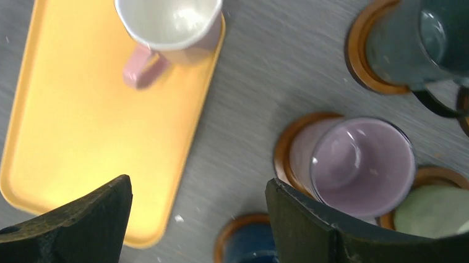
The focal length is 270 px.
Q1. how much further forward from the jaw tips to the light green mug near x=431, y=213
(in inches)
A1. Around 1.5 in to go.

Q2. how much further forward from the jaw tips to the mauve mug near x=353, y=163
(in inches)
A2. Around 4.0 in to go.

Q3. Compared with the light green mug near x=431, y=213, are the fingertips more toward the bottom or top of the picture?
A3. The fingertips are nearer the top of the picture than the light green mug near x=431, y=213.

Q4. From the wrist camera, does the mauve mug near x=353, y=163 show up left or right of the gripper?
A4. Confirmed: right.

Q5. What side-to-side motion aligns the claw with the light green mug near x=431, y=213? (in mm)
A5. About 229 mm right.

